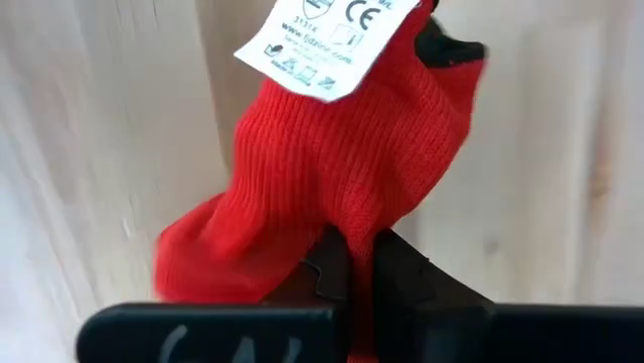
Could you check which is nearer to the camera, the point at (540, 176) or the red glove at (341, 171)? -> The red glove at (341, 171).
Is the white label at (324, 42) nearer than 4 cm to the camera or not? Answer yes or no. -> No.
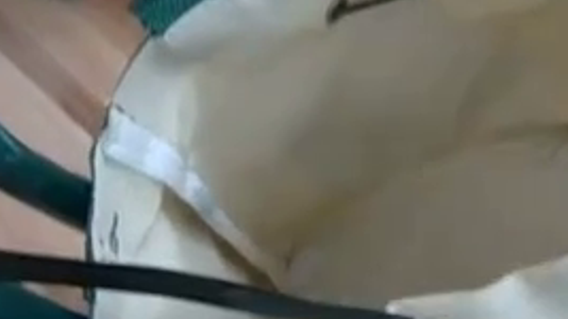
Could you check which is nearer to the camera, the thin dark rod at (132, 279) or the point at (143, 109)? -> The thin dark rod at (132, 279).
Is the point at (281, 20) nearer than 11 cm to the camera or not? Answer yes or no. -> No.
